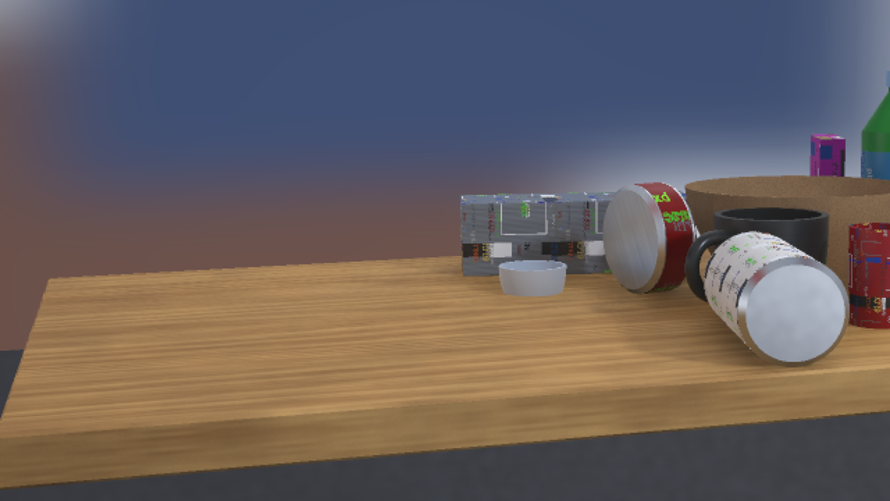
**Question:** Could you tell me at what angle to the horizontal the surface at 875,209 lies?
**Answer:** 77 deg

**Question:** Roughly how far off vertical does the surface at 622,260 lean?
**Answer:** 0 deg

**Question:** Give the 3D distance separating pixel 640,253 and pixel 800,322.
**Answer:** 251 millimetres

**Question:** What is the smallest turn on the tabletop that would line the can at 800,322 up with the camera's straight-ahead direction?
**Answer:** 1 deg

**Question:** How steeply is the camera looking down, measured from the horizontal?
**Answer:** 8 deg

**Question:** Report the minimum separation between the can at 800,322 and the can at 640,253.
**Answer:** 100 millimetres

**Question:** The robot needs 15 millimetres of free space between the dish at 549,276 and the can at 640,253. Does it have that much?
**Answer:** yes

